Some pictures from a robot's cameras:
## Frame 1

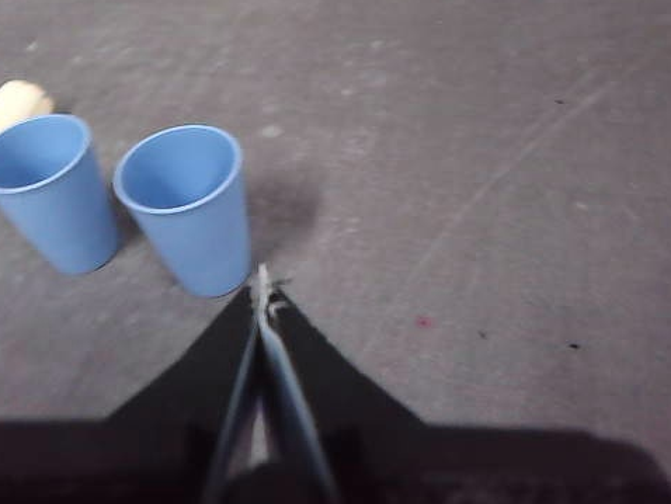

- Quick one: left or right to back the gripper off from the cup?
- right
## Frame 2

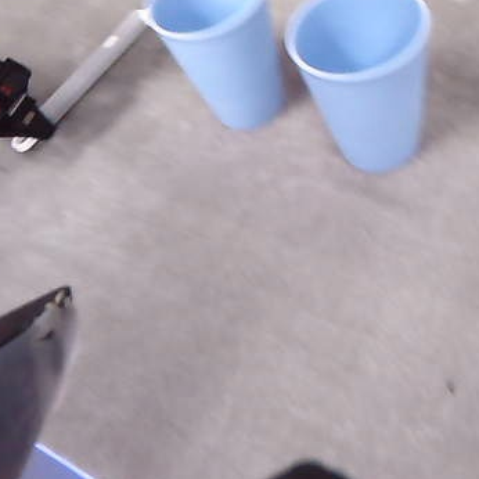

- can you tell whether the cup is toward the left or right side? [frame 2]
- right
